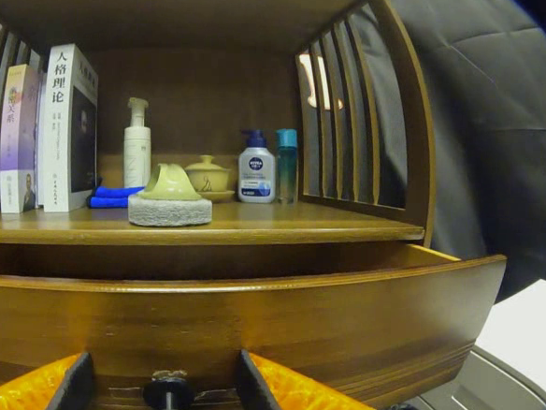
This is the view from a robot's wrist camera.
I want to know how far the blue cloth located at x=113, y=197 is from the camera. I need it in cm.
It's roughly 37.2 cm from the lens.

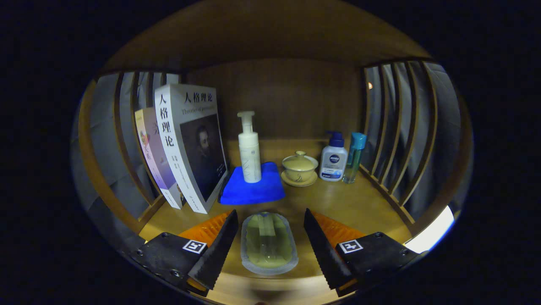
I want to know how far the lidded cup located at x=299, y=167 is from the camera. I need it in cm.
It's roughly 28.5 cm from the lens.

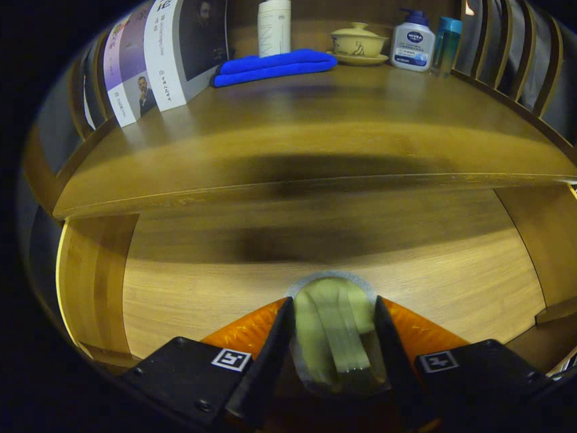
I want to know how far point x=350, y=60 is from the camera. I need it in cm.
It's roughly 20.6 cm from the lens.

